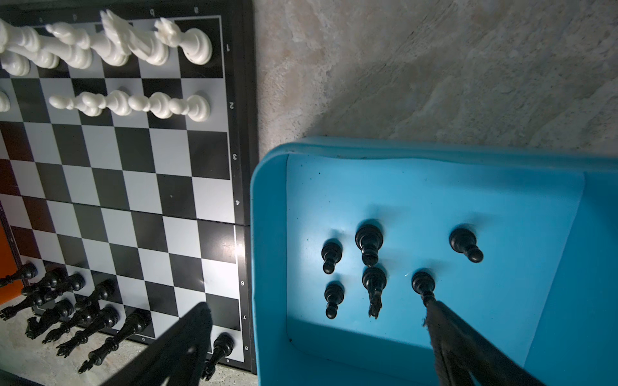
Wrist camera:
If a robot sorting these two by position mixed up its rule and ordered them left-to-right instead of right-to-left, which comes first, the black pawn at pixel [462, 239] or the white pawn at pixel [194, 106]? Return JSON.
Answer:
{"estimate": "the white pawn"}
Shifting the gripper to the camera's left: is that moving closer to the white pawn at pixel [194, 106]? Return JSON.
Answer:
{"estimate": "yes"}
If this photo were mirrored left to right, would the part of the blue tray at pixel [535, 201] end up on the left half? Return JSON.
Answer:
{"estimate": "yes"}
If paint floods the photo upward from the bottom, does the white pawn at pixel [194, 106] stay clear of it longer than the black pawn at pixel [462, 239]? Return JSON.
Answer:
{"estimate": "yes"}
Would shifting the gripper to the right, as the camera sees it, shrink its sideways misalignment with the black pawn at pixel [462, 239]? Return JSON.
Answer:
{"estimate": "yes"}
